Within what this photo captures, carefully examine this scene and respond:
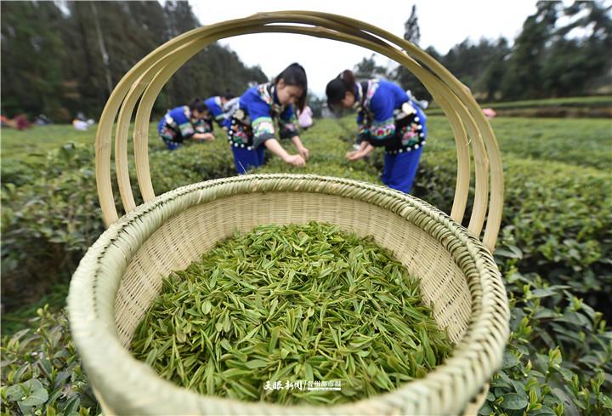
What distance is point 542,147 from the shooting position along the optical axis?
26.6 feet

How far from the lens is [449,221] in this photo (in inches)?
42.1

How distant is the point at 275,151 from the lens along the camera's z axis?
241cm

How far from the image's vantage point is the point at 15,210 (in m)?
2.08

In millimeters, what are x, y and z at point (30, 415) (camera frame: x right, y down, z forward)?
(-847, 637, 889)

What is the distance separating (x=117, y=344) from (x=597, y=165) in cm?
827

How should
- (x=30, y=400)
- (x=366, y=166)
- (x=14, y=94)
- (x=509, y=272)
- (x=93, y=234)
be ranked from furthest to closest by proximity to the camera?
(x=14, y=94) → (x=366, y=166) → (x=93, y=234) → (x=509, y=272) → (x=30, y=400)

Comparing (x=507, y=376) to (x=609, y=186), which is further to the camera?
(x=609, y=186)

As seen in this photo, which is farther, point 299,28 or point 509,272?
point 509,272

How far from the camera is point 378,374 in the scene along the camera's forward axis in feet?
2.71

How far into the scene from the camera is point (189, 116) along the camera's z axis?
5.30 meters

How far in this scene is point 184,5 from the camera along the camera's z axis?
43.4 feet

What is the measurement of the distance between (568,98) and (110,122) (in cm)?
2880

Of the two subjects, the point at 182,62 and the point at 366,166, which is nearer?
the point at 182,62

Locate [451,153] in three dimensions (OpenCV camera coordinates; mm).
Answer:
(1888, -705, 3750)

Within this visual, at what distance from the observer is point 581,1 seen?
59.1 ft

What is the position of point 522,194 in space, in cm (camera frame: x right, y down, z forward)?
(195, -12, 261)

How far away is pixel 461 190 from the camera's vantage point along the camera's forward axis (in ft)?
3.95

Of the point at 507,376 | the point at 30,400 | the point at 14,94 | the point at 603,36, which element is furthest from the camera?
the point at 603,36

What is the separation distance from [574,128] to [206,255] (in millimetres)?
17387

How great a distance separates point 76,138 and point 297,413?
8.17 meters

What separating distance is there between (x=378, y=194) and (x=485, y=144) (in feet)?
1.65

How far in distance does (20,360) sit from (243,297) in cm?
107
